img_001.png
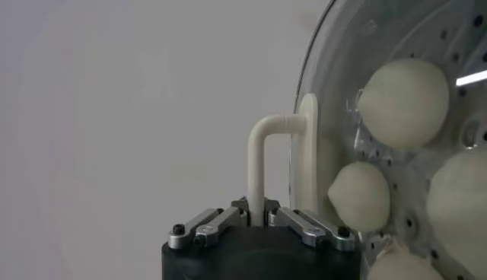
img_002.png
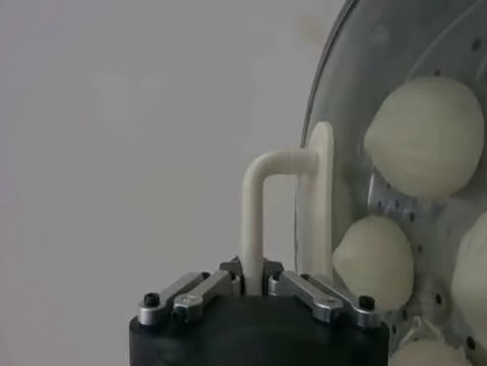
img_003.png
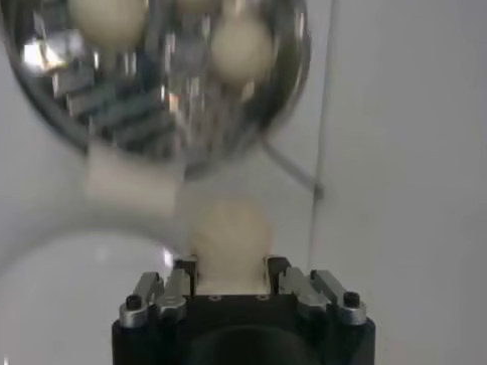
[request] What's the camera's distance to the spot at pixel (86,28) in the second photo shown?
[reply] 502mm
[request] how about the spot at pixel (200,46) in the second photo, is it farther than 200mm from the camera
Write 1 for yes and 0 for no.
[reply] 1
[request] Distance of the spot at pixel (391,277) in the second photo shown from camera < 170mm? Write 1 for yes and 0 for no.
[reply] 0
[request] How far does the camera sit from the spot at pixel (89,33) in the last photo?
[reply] 321mm
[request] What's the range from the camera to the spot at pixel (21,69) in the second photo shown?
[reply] 488mm
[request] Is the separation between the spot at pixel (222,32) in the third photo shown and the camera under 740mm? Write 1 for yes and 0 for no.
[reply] 1
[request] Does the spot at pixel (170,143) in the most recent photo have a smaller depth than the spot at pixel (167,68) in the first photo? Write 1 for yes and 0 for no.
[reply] 1
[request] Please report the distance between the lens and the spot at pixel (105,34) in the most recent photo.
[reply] 325mm
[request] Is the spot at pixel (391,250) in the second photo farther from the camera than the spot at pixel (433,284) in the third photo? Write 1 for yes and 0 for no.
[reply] 0
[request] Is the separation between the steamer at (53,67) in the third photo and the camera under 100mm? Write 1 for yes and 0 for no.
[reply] 0
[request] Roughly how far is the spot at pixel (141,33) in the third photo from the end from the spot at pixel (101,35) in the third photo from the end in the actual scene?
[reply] 81mm
